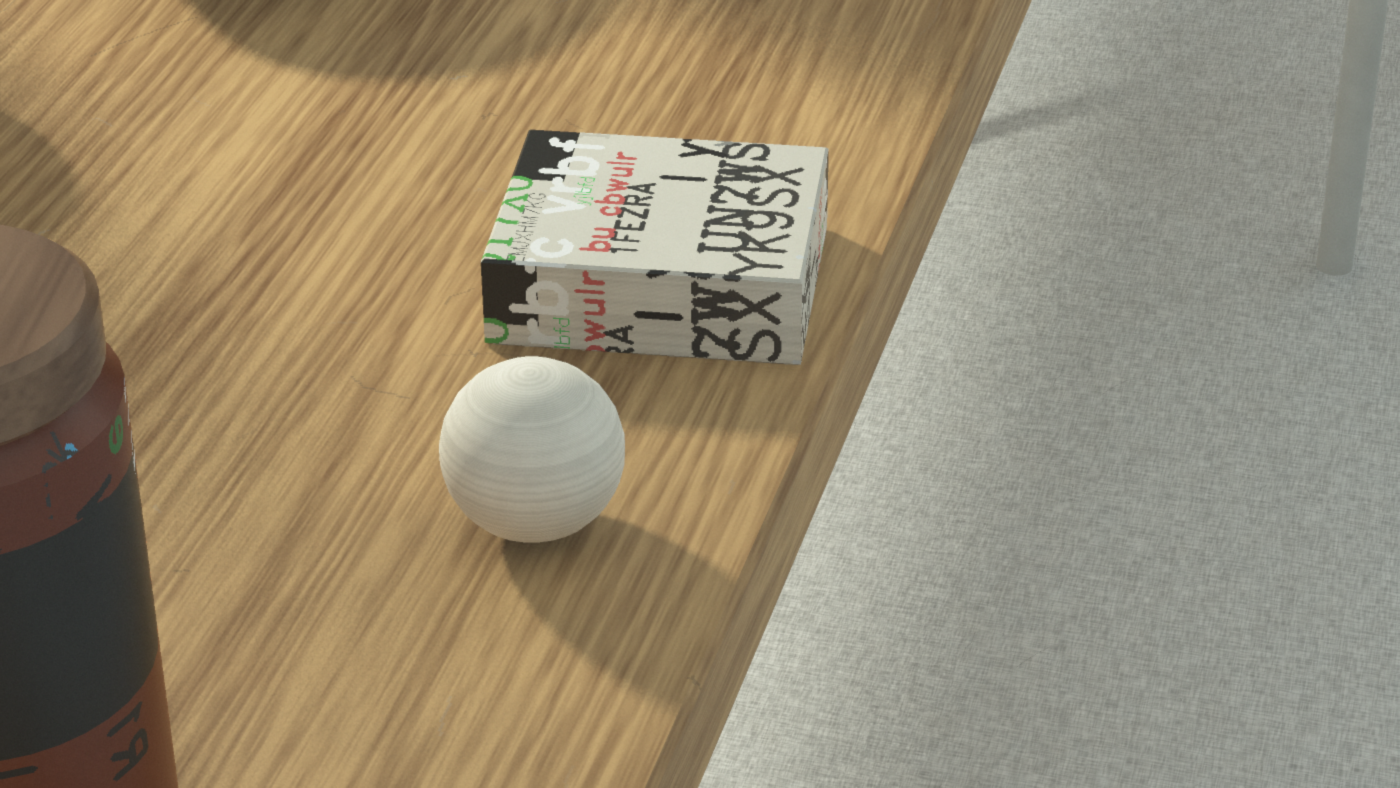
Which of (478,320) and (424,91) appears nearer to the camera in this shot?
(478,320)

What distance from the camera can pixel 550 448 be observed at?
0.69m

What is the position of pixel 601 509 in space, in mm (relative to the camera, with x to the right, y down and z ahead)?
(-23, 26, 706)

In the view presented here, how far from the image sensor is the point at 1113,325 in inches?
92.12

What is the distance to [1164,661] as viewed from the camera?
200.6 centimetres

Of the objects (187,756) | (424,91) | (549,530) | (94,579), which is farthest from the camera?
(424,91)

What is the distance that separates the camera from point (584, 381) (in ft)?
2.30

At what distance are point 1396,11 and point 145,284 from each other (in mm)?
2127

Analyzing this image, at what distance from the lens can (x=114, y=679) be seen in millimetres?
550

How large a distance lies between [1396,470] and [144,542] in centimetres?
173.0

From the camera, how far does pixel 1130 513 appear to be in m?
2.14

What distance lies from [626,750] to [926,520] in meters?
1.49

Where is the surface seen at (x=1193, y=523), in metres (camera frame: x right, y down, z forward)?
(0.341, 0.089, 2.130)

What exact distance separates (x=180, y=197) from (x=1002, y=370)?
148.8 centimetres

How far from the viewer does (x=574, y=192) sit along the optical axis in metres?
0.80

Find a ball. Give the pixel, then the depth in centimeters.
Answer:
(532, 449), 68.8 centimeters

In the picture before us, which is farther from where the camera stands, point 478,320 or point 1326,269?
point 1326,269

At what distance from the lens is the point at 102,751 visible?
1.818 feet
